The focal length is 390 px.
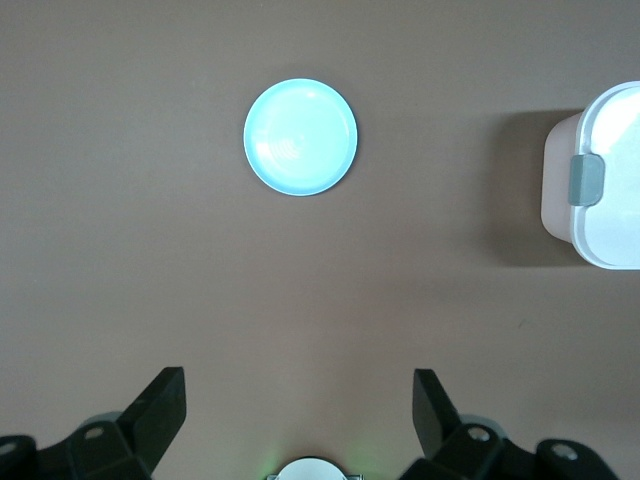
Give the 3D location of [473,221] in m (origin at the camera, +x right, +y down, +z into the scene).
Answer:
(0.256, -0.039, 0.659)

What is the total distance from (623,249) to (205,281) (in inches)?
25.12

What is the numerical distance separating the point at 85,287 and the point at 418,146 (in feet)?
2.117

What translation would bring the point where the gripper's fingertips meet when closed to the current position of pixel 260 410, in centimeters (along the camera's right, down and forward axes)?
(-10.9, 25.4, 56.9)

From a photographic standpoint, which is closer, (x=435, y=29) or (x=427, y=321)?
(x=435, y=29)

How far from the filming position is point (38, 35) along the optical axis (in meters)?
0.637

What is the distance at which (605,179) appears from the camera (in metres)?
0.490

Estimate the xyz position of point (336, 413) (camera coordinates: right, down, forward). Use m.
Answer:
(0.025, 0.319, 0.728)

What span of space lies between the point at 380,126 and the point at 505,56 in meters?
0.224

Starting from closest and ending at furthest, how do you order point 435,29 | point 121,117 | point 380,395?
point 435,29
point 121,117
point 380,395

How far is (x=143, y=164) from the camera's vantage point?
66.5cm

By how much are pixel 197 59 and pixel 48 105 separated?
0.271m

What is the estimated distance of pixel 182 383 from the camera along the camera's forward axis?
0.157 m

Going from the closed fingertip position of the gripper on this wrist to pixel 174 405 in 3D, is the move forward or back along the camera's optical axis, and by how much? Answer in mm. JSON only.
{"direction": "back", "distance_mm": 22}

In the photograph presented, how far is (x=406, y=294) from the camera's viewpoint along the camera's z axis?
0.685 m

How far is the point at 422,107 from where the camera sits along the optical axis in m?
0.631

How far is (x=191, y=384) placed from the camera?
2.397ft

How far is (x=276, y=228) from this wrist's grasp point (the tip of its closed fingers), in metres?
0.523

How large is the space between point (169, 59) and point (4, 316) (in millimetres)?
566

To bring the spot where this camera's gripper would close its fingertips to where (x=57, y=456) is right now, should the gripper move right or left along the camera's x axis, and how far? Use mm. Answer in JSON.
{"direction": "left", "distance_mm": 61}

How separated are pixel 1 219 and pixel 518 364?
970 mm

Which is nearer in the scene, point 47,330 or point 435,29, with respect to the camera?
point 435,29

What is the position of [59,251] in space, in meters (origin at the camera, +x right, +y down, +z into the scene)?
(-0.478, 0.013, 0.697)

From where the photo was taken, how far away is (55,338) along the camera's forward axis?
28.57 inches

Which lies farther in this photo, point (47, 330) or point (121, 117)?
point (47, 330)

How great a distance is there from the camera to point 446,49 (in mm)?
615

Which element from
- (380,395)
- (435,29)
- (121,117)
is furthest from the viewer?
(380,395)
